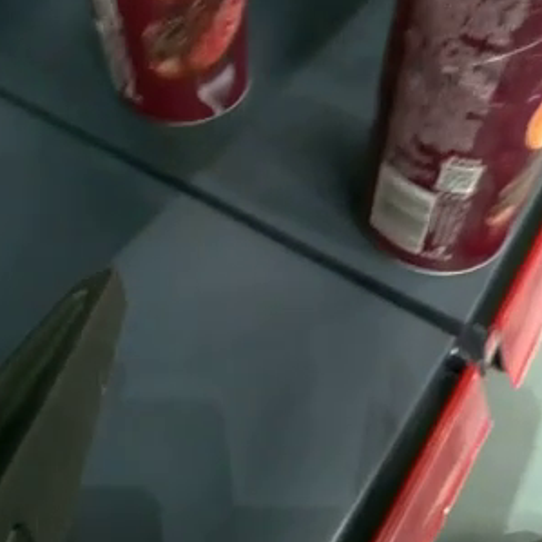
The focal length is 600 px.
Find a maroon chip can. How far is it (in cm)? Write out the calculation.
Location: (171, 24)
Endpoints: (104, 53), (245, 53)
Size in pixels = 245 - 104 = 141 px
Actual size ≈ 6.3 cm
Depth = focal length * actual size / size in pixels = 600 * 6.3 / 141 = 26.8 cm
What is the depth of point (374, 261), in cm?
25.0
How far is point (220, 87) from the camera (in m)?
0.281
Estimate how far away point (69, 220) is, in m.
0.258
